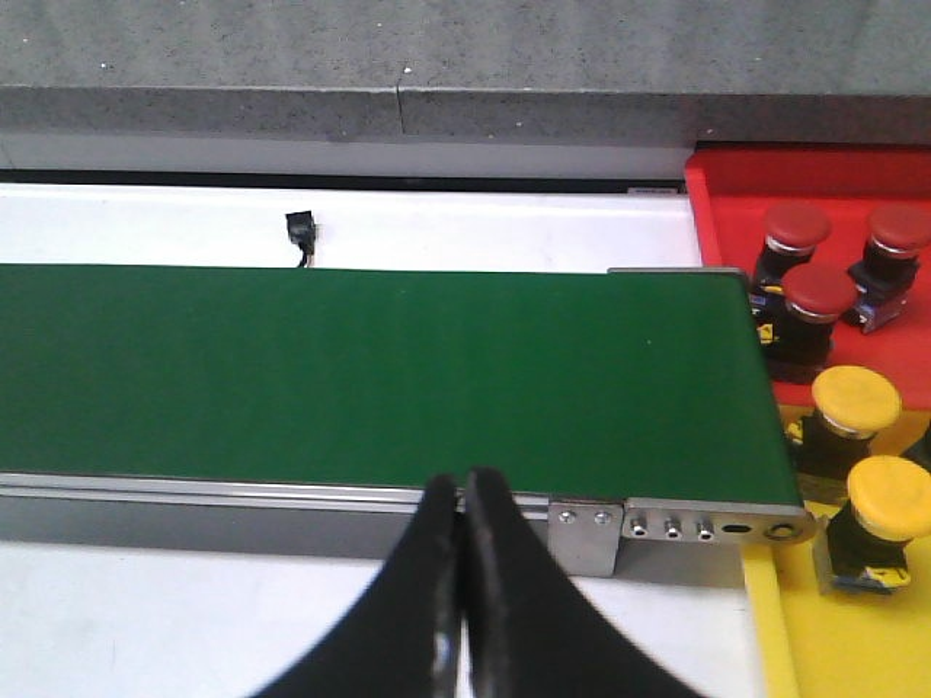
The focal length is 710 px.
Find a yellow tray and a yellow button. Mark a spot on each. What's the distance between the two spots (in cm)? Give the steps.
Yellow tray: at (832, 646), depth ≈ 33.2 cm
Yellow button: at (890, 487), depth ≈ 30.4 cm
Offset across the image ≈ 7.9 cm
Depth offset = 33.2 − 30.4 = 2.8 cm
Straight-line distance = √(offset across the image² + depth offset²) = √(7.9² + 2.8²) = 8.4 cm
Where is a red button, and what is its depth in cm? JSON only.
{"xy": [822, 290], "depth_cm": 38.4}
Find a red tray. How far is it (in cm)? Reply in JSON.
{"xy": [732, 182], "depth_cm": 55.6}
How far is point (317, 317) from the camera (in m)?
0.403
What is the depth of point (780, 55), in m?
0.526
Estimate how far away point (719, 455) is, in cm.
32.8
